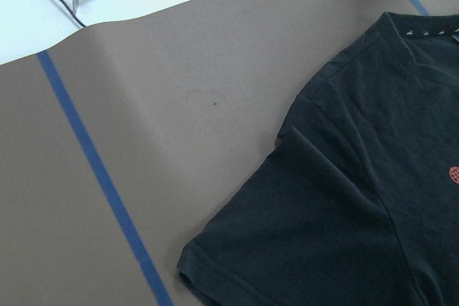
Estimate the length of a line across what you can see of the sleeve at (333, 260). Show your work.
True size ≈ 15.0 cm
Endpoints: (239, 190), (389, 302)
Size in the image = √((389 - 239)² + (302 - 190)²) = 187 px
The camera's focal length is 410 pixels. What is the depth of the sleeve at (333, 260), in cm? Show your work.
Distance from the camera = focal length · true size / size in the image = 410 · 15.0 / 187 = 32.9 cm
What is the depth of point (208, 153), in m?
0.361
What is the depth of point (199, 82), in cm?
38.5
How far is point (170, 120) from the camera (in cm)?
36.7
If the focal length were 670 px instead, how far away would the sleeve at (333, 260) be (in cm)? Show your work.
Distance from the camera = focal length · true size / size in the image = 670 · 15.0 / 187 = 53.7 cm
